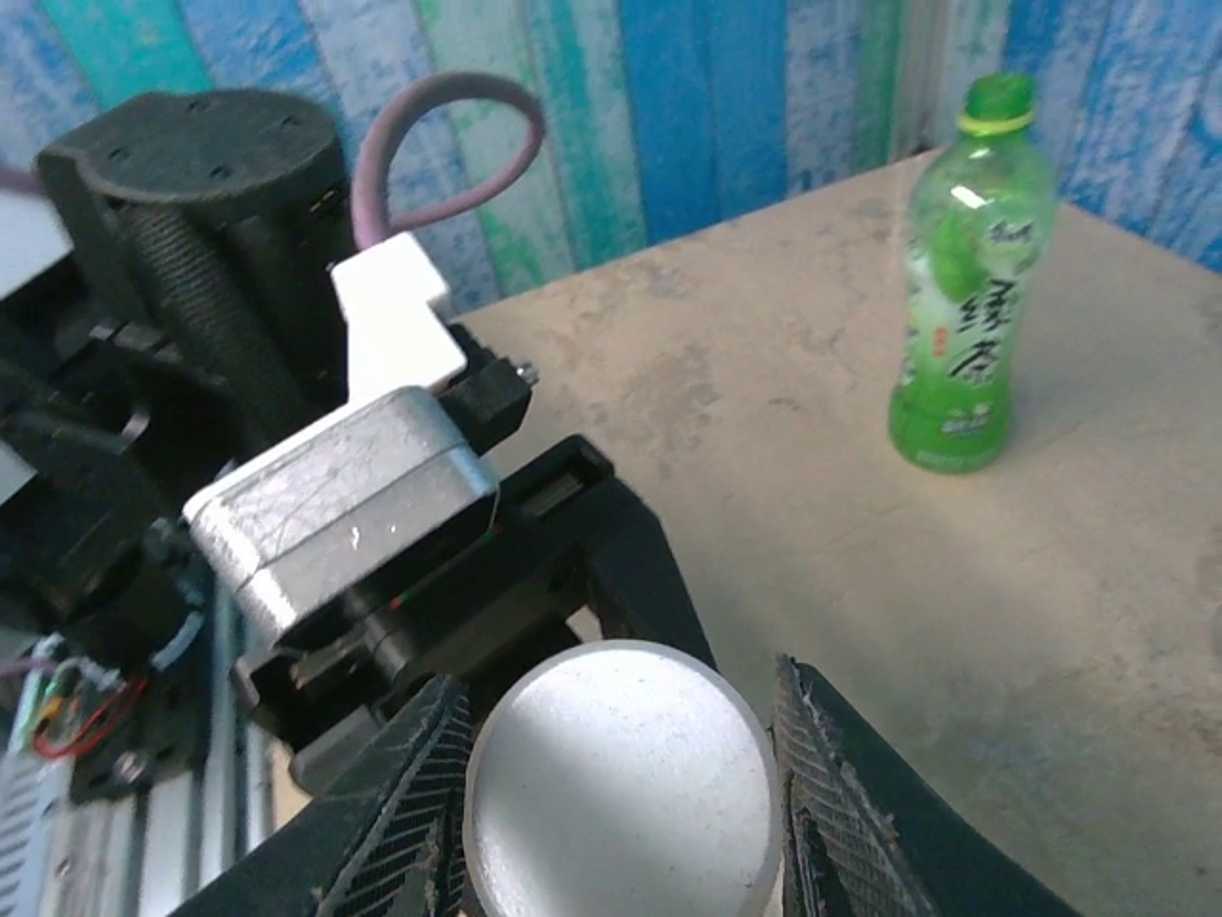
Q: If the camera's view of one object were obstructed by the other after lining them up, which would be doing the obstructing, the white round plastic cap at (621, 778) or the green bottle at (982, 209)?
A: The white round plastic cap
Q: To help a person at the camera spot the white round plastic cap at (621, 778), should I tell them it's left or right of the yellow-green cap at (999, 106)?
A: Left
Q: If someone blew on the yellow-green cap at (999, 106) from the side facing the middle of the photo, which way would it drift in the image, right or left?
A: Right
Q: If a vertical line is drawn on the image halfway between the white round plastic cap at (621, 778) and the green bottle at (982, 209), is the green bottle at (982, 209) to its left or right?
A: Right
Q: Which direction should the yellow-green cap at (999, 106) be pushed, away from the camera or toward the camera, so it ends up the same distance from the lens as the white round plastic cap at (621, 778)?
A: Toward the camera
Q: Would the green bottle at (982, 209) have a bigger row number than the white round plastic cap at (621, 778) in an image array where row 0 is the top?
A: No
